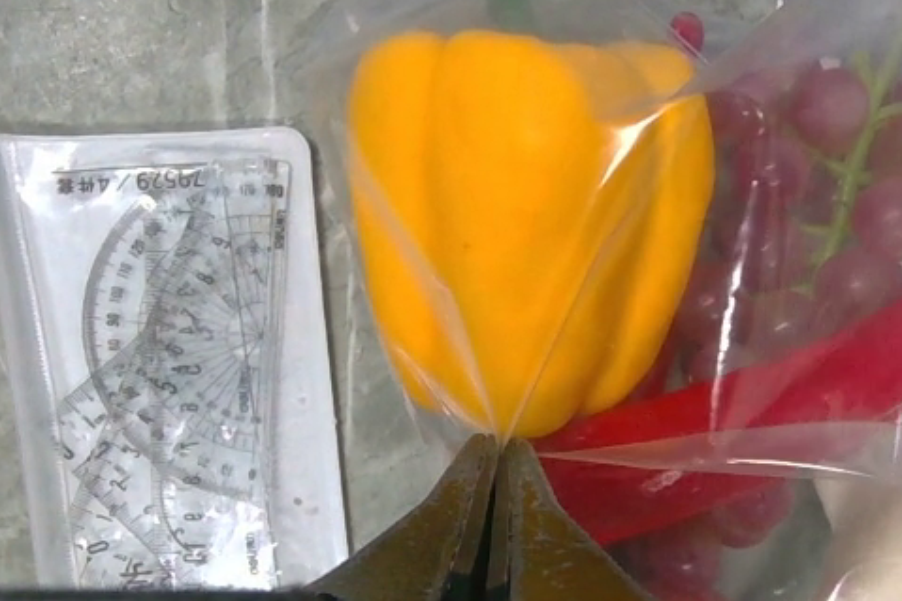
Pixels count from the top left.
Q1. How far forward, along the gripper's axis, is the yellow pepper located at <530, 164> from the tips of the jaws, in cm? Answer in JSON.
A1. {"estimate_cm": 3.1}

